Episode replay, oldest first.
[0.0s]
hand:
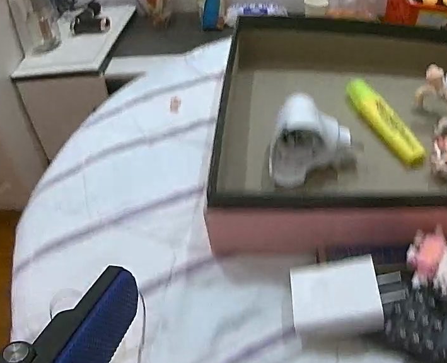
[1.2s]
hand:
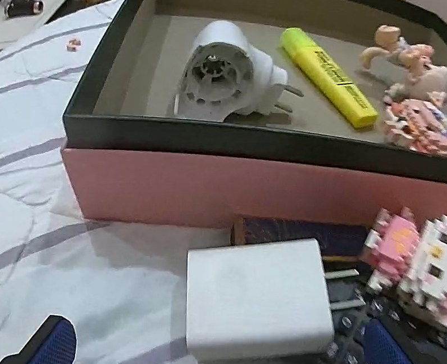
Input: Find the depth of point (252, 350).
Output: Looks like 10.8 centimeters.
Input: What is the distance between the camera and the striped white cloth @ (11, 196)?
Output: Maybe 15.0 centimeters.
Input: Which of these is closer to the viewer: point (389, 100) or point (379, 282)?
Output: Point (379, 282) is closer.
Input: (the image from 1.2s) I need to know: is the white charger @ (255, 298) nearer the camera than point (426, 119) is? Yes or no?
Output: yes
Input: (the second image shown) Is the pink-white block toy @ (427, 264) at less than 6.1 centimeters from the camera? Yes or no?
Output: no
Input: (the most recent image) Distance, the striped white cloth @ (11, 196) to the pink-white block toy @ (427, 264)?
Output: 18.9 centimeters or so.
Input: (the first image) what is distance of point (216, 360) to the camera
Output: Around 20.5 centimeters.
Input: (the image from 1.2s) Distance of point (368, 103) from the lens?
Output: Roughly 21.3 centimeters from the viewpoint.
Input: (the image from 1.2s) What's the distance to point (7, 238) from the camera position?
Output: Looks like 13.6 centimeters.
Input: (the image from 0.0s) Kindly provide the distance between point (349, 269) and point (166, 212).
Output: About 13.3 centimeters.
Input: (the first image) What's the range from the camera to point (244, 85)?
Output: Roughly 37.0 centimeters.
